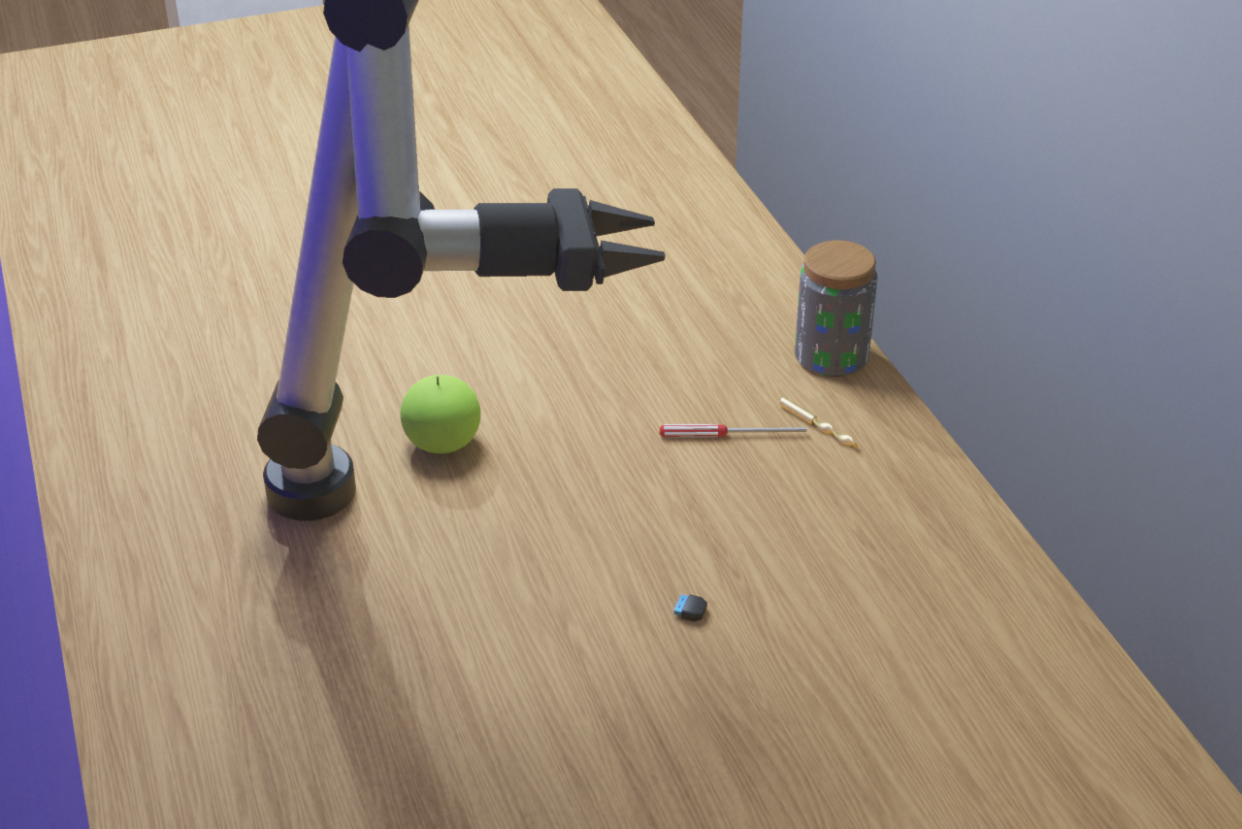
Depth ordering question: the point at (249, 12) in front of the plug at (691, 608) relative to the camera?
no
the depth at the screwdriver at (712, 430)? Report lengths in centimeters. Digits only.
179
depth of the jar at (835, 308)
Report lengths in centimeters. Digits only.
182
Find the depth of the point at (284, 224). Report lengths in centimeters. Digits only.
212
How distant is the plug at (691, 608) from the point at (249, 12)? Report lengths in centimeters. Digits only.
166
